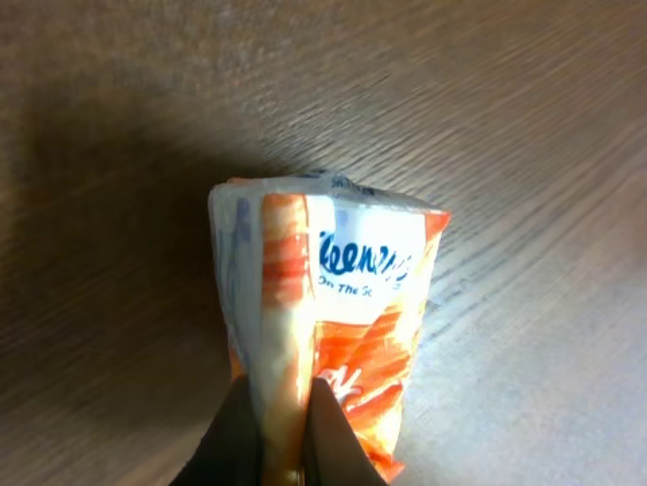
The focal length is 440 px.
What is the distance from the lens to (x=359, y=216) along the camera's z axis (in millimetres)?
87

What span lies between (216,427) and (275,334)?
18 millimetres

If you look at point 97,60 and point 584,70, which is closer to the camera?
point 97,60

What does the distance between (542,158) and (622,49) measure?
0.206ft

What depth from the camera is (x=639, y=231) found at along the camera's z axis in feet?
0.764

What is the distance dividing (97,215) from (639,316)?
0.911 feet

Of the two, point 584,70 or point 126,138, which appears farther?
point 584,70

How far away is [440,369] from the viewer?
0.166m

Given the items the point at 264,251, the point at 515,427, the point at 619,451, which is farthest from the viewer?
the point at 619,451

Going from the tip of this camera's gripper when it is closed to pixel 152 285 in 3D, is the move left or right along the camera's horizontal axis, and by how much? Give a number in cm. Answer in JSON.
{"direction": "left", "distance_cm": 3.0}

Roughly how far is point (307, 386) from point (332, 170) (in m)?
0.062

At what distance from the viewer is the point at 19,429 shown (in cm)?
8.8

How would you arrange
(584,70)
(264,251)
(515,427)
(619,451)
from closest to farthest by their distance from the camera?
1. (264,251)
2. (584,70)
3. (515,427)
4. (619,451)

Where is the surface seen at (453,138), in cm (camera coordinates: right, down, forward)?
(4.1, -3.4, 14.5)

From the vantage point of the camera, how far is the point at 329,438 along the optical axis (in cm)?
6.7

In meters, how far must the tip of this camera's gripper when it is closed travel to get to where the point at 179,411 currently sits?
0.032

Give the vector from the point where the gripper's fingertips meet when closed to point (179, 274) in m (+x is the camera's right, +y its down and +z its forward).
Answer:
(-0.025, -0.027, 0.008)

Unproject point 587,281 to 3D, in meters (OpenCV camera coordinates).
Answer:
(0.121, 0.018, 0.214)

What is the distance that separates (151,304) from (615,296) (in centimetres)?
22.8

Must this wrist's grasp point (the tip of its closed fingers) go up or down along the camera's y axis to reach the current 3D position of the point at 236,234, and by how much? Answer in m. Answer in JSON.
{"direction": "up", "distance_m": 0.036}

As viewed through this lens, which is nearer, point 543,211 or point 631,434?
point 543,211

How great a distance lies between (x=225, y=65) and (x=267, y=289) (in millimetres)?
55

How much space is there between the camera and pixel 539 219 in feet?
0.597

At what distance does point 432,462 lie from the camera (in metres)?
0.175

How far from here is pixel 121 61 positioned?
0.283ft

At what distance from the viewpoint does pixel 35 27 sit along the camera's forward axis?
77mm

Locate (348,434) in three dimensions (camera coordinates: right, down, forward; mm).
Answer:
(4, 30, 69)
